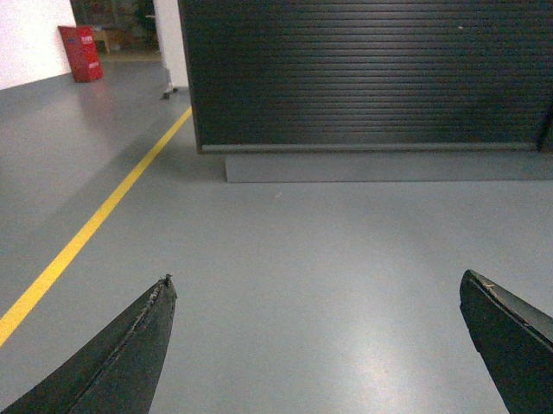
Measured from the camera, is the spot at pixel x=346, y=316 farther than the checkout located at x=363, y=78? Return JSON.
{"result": false}
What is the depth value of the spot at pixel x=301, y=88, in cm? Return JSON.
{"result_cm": 127}
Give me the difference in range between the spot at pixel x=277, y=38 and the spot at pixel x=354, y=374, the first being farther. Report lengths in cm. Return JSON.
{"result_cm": 47}
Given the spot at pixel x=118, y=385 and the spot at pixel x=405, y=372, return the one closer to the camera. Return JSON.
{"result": "spot at pixel x=118, y=385"}
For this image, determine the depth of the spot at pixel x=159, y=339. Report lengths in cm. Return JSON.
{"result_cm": 9}
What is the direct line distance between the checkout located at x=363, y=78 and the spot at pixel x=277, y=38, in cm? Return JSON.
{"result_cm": 33}
